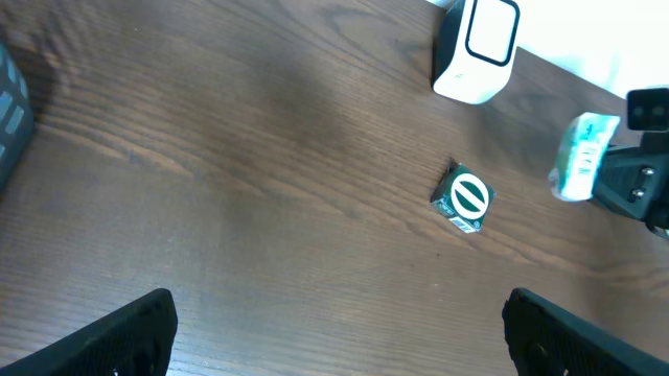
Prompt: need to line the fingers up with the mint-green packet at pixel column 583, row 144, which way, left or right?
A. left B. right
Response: B.

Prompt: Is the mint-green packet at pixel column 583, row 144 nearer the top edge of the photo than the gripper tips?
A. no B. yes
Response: B.

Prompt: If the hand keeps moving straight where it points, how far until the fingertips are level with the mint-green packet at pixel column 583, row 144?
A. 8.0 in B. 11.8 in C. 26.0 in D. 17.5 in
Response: A.

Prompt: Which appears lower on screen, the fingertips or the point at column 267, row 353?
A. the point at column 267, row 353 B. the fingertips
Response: A.

